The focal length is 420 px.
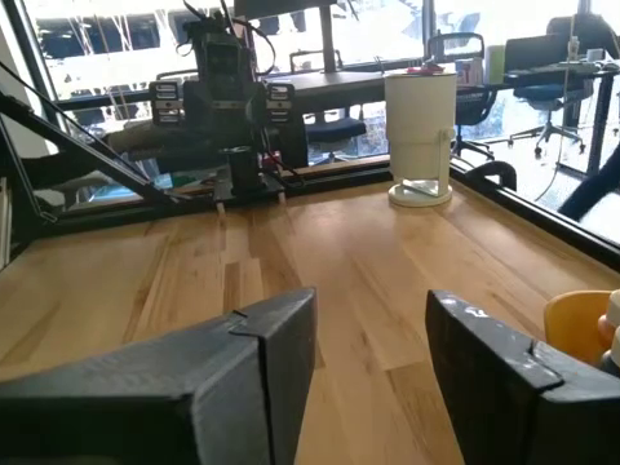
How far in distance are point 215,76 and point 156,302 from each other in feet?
0.960

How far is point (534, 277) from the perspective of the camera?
43.1 cm

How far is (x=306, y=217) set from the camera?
26.04 inches

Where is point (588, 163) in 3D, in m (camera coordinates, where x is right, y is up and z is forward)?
(2.115, 0.526, 3.032)

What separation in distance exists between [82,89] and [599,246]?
3663mm

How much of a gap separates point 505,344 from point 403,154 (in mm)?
589

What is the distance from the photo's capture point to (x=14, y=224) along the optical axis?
68.9cm

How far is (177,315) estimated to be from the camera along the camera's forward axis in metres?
0.453

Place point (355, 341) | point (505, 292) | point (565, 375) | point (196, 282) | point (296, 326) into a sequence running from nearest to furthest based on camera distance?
point (565, 375), point (296, 326), point (355, 341), point (505, 292), point (196, 282)

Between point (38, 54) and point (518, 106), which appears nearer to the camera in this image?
point (38, 54)

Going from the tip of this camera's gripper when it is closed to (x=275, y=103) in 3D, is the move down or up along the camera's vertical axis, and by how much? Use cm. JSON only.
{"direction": "up", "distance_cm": 19.4}

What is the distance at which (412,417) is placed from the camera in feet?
0.954

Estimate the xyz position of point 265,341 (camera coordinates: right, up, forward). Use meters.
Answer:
(-0.008, -0.019, 0.073)

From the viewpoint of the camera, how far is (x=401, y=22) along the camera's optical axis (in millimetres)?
3218

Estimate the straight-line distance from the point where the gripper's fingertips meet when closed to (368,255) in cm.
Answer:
41.9

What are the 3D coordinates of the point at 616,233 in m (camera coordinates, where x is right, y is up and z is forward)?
(1.705, -0.004, 2.204)

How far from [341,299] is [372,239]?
0.142 m

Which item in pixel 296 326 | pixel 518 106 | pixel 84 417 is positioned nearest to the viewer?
pixel 84 417

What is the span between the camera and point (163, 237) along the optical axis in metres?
0.659

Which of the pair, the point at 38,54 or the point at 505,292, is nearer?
the point at 505,292

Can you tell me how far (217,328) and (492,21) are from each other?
12.266 feet

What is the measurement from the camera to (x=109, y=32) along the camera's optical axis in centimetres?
311.7

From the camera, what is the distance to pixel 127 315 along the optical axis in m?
0.466

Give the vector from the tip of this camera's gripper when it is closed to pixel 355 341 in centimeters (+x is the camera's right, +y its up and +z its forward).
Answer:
(2.4, -8.0, 26.8)

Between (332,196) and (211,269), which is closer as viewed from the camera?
(211,269)

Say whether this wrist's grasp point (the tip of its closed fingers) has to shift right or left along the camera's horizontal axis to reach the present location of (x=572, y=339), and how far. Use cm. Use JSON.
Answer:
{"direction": "right", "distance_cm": 14.3}

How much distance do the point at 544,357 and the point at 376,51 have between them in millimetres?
3558
